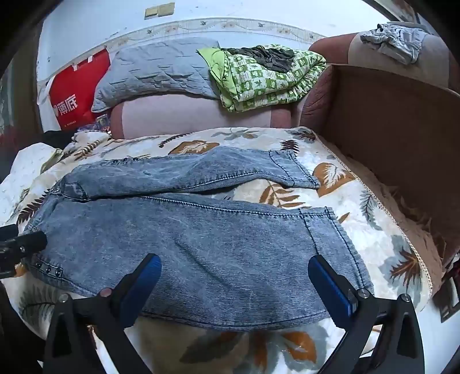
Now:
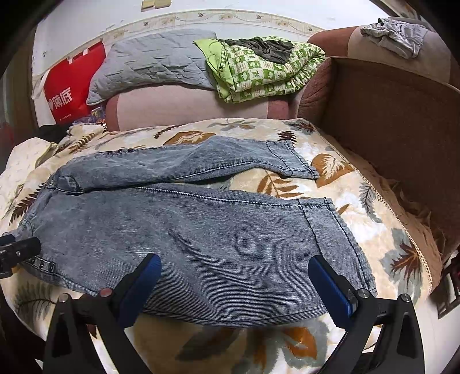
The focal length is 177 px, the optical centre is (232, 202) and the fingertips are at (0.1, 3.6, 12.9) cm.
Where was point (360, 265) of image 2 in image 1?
[359, 272]
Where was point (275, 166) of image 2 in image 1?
[277, 176]
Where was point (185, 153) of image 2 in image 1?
[189, 164]
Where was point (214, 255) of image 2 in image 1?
[218, 263]
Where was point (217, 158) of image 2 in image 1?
[221, 169]
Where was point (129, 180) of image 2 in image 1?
[136, 189]
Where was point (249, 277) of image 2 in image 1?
[251, 284]
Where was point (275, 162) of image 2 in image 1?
[278, 172]
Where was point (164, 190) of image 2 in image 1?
[169, 200]
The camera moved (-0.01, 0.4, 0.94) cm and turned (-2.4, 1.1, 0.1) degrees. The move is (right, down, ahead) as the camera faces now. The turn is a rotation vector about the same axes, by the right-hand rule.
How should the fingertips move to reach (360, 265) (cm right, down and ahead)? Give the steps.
Same point in image 1: (359, 272)
Lens distortion: too large to triangulate
Estimated depth ≈ 16.0 cm
Right of the camera ≈ 15.2 cm
Down from the camera ≈ 7.4 cm
Offset = (right, down, depth) − fingertips = (15.2, 7.4, 16.0) − (0.1, 3.6, 12.9) = (15.1, 3.8, 3.1) cm
If I closed now, would that point be between the fingertips? no
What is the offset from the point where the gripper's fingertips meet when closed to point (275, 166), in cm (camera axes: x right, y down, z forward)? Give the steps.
Same point in image 1: (277, 176)
Lens distortion: small
With the camera's turn undone = (277, 176) rotated by (2.4, -1.1, -0.1) degrees = (274, 168)
Parallax in y = 168 − 166 = 2 px, too small to triangulate
Estimated depth ≈ 30.2 cm
Right of the camera ≈ 7.5 cm
Down from the camera ≈ -6.4 cm
Offset = (right, down, depth) − fingertips = (7.5, -6.4, 30.2) − (0.1, 3.6, 12.9) = (7.4, -10.0, 17.3) cm
If I closed now, would that point be between the fingertips? no
